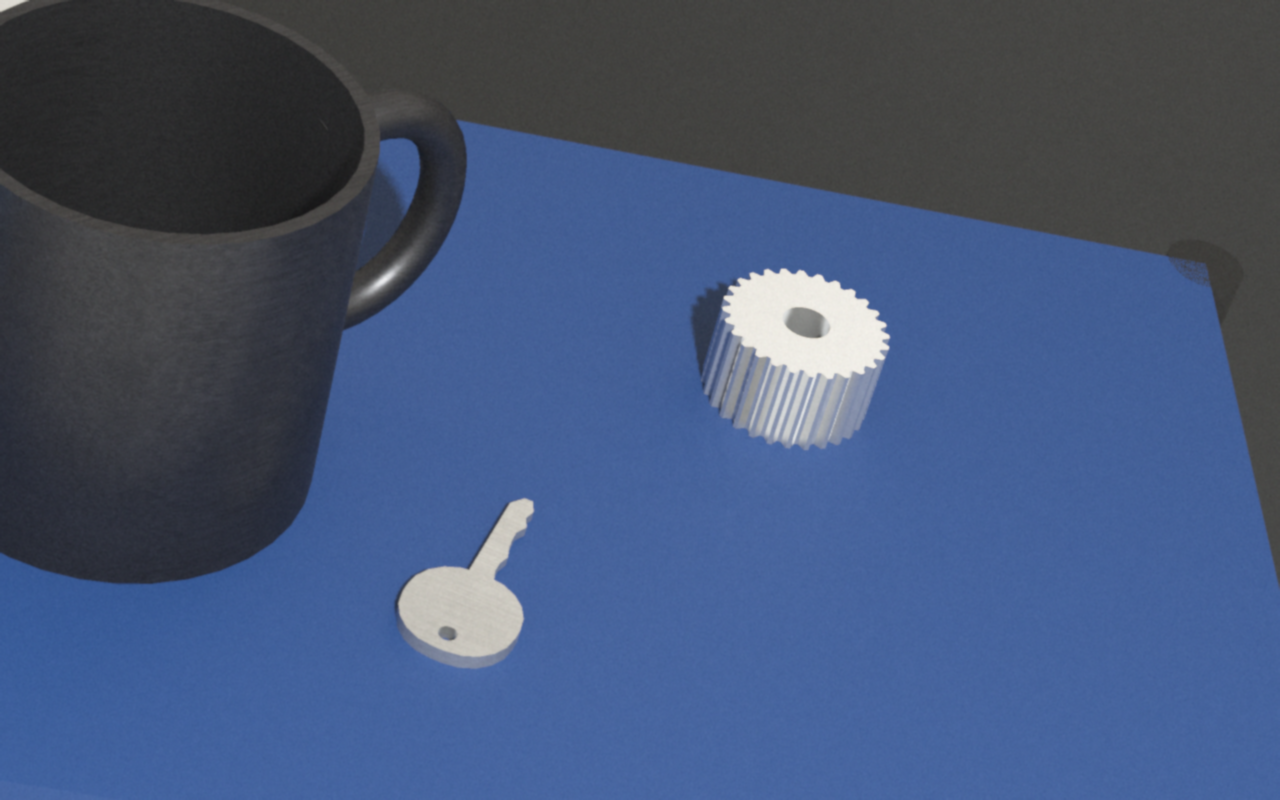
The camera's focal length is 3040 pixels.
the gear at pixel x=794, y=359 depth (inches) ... 26.0
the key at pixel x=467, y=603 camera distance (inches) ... 23.8
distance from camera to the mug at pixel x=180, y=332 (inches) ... 21.8
